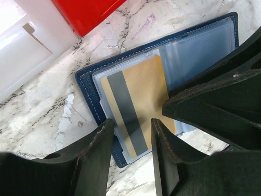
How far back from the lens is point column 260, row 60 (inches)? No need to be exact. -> About 4 in.
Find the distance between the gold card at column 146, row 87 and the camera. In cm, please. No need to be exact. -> About 15 cm.
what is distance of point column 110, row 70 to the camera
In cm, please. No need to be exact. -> About 14 cm.
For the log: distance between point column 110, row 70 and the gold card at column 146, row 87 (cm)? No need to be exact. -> About 3 cm.
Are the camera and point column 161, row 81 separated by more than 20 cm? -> Nope.
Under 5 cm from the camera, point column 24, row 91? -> Nope.
